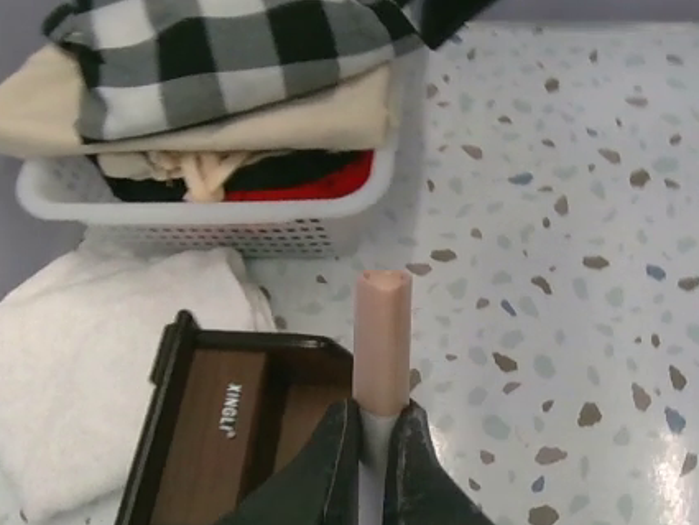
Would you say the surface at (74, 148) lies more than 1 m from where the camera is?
no
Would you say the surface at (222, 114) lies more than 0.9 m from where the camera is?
no
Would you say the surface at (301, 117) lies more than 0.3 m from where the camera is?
yes
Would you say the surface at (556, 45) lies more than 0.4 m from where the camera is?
yes
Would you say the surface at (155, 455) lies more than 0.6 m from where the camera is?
no
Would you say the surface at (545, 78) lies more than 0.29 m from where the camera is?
yes
